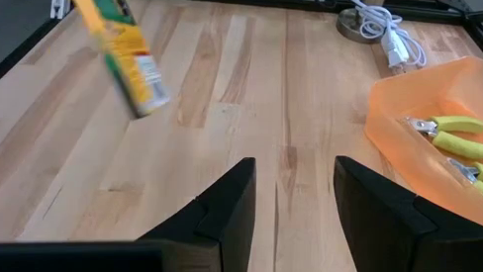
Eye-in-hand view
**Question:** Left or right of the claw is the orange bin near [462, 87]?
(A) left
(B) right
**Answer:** (B) right

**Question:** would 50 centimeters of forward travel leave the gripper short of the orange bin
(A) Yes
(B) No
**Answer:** (B) No

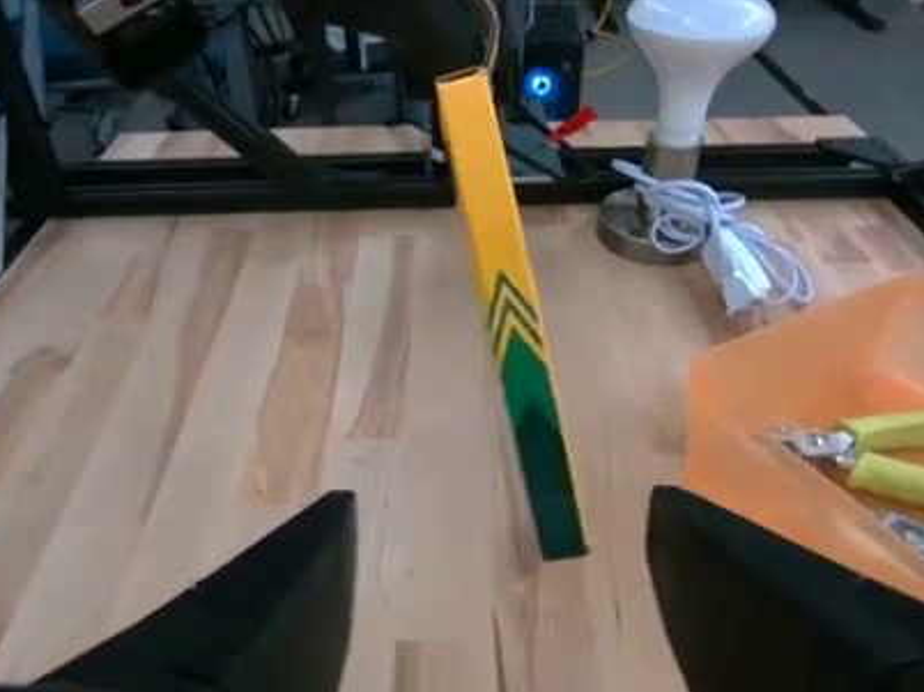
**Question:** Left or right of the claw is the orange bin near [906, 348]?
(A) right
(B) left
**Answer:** (A) right

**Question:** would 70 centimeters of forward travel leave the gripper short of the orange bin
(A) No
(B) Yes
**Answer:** (A) No

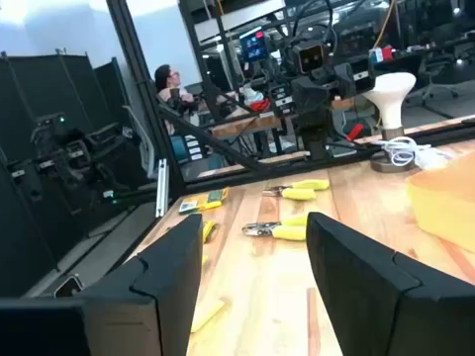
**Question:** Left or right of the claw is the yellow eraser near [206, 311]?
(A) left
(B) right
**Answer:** (A) left

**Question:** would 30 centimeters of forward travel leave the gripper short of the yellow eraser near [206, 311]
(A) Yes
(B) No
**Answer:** (B) No

